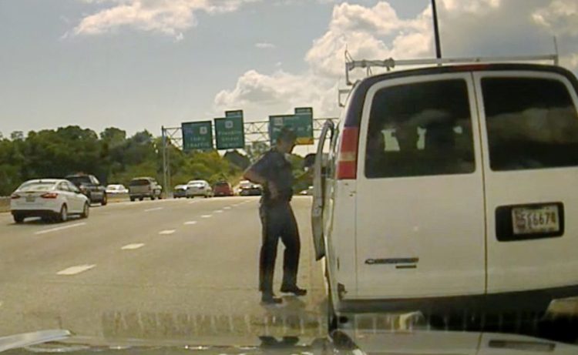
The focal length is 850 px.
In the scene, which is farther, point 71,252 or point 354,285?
point 71,252

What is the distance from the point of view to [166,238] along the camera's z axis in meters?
18.2

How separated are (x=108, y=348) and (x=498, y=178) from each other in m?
2.96

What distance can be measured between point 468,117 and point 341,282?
1456mm

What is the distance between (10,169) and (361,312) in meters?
64.3

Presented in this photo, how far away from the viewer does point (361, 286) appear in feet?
19.3

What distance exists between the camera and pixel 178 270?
40.2ft

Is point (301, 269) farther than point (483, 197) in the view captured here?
Yes

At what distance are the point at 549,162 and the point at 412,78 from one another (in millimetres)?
1128

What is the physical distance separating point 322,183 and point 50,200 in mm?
19446

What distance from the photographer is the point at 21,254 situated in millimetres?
15297

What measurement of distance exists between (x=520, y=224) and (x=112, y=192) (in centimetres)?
5803

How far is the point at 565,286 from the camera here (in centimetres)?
595

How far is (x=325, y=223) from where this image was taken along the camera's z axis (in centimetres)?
732

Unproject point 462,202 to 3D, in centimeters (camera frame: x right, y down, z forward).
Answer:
(118, 17, 581)

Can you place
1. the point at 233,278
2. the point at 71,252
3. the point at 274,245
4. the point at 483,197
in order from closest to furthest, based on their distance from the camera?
the point at 483,197 → the point at 274,245 → the point at 233,278 → the point at 71,252

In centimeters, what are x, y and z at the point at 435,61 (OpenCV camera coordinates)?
(124, -98, 717)

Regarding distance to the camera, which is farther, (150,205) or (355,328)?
(150,205)

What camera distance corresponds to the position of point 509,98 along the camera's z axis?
602 centimetres

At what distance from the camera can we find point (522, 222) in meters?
5.86

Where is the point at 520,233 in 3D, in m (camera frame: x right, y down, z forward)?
(1.60, 0.39, 5.86)

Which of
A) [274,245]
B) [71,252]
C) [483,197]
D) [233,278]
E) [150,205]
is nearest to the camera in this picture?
[483,197]

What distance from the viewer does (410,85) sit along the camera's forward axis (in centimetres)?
600
